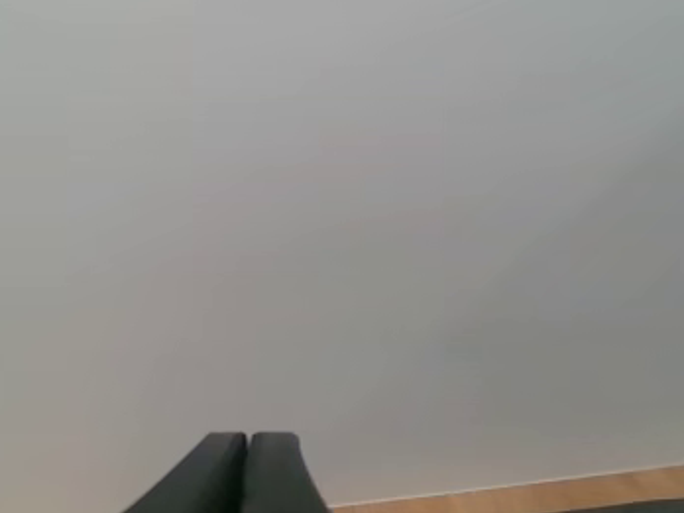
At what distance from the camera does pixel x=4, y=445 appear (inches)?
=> around 22 inches
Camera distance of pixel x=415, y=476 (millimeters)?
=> around 574 millimeters
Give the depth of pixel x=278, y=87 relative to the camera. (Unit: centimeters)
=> around 47 centimeters
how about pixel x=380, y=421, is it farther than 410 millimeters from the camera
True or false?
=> true
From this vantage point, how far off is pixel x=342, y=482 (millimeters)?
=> around 574 millimeters
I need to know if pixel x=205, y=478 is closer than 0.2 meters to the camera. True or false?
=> true
